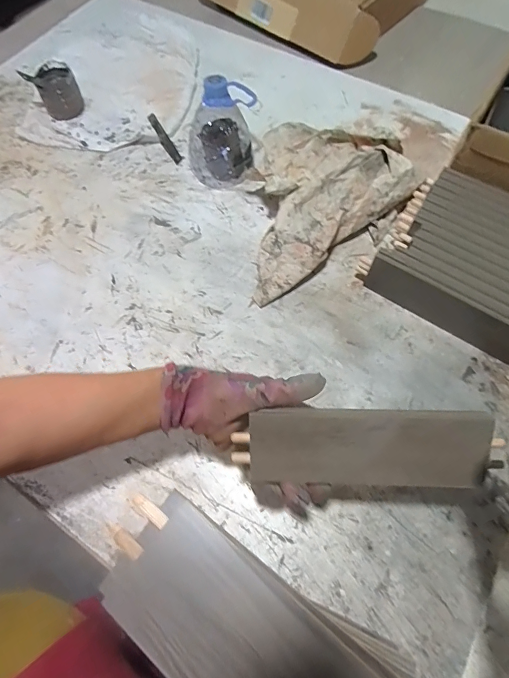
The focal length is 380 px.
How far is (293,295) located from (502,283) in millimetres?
245

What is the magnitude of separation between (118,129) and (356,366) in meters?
0.569

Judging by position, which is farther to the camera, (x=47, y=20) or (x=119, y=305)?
(x=47, y=20)

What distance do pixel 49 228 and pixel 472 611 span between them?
712 millimetres

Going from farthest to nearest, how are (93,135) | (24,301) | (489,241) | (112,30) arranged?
(112,30) → (93,135) → (24,301) → (489,241)

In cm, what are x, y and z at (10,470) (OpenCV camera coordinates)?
(-19.0, 10.2, 29.8)

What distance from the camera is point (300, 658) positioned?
190 mm

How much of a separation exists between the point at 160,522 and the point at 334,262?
1.368ft

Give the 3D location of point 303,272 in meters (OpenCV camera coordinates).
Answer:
(0.064, -0.087, 0.503)

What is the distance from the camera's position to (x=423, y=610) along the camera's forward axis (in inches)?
14.37

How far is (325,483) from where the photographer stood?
345 millimetres

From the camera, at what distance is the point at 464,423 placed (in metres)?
0.320

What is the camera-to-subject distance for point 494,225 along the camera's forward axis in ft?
1.577

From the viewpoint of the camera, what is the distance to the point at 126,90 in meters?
0.728

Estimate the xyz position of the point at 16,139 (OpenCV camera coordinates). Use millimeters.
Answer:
(-422, -353, 682)

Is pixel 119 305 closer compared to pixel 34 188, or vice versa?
pixel 119 305

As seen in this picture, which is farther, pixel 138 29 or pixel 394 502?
pixel 138 29

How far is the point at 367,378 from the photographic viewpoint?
0.465 meters

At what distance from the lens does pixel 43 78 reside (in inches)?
26.78

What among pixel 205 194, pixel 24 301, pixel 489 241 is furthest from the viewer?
pixel 205 194

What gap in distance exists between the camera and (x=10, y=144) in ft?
2.228

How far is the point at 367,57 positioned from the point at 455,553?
2.616 feet

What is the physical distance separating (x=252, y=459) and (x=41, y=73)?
76.2cm
